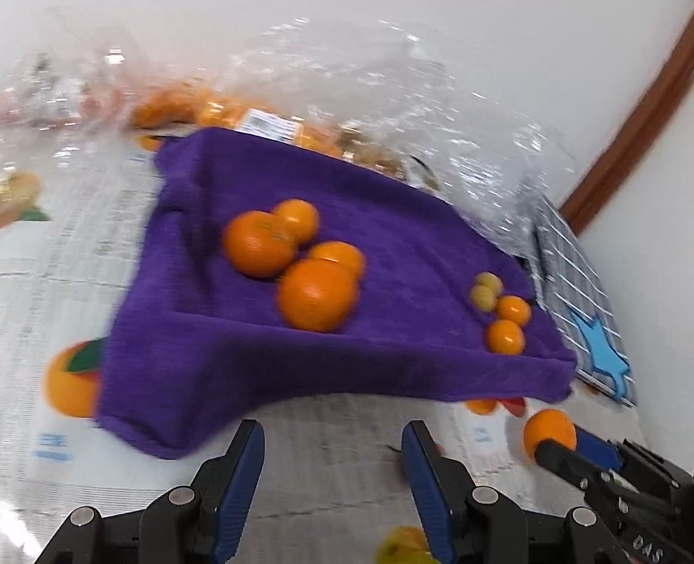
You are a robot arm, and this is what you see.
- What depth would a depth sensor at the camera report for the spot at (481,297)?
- 11.6 in
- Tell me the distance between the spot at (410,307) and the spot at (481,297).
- 3.2 in
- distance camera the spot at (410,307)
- 10.1 in
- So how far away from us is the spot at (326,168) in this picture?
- 12.3 in
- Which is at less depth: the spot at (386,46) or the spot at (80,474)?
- the spot at (80,474)
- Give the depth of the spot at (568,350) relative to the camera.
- 10.9 in
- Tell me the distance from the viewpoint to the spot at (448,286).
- 12.1 in
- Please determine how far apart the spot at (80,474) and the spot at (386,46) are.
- 19.2 in
